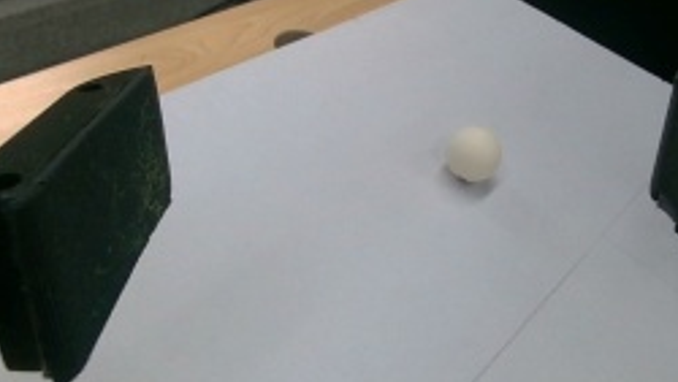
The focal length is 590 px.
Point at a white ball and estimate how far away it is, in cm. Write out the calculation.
Location: (475, 147)
Endpoints: (446, 154), (500, 154)
Size in pixels = 500 - 446 = 54 px
Real size ≈ 3.8 cm
Distance from the camera = focal length · real size / size in pixels = 590 · 3.8 / 54 = 41.5 cm
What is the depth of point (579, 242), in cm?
41.1
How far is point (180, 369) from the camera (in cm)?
29.6
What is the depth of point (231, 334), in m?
0.315
